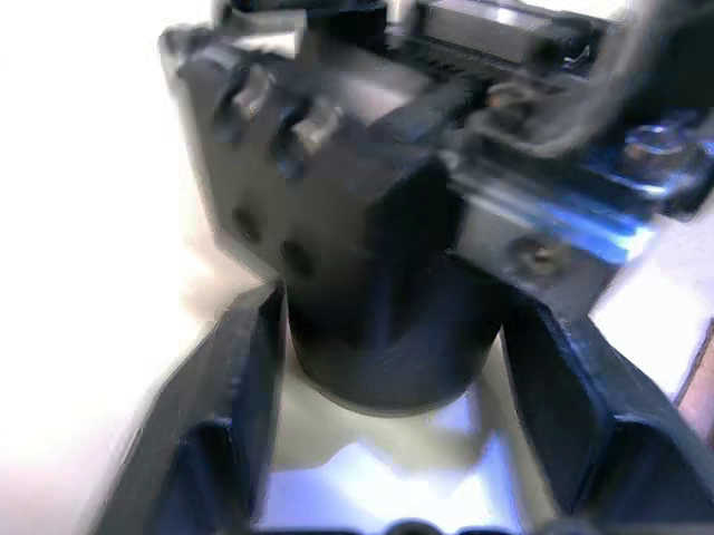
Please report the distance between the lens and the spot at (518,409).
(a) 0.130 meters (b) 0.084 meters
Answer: (b)
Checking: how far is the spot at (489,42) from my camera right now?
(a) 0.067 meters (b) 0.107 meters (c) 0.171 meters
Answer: (a)
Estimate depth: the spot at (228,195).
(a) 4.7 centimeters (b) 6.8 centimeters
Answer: (b)
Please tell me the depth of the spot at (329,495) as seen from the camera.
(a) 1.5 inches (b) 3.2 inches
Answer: (b)
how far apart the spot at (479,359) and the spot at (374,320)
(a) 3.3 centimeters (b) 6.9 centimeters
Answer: (a)
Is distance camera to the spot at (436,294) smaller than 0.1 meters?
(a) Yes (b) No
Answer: (a)
